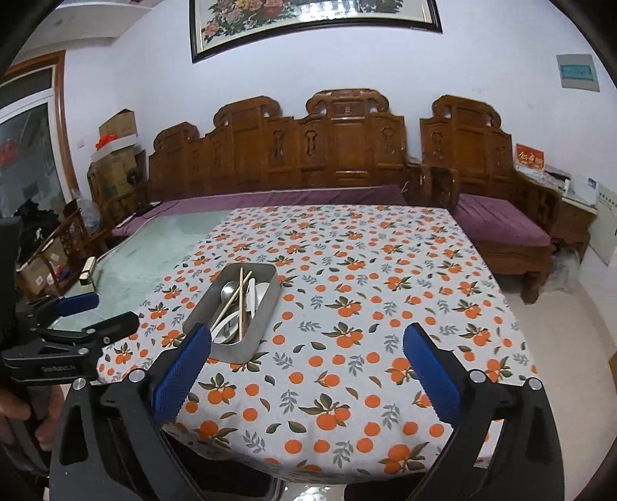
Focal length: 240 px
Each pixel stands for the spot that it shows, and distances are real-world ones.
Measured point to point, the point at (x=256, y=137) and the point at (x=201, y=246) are 108.8cm apart.
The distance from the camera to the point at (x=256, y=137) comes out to 144.8cm.
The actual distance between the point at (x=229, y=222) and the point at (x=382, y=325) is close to 66.5cm.
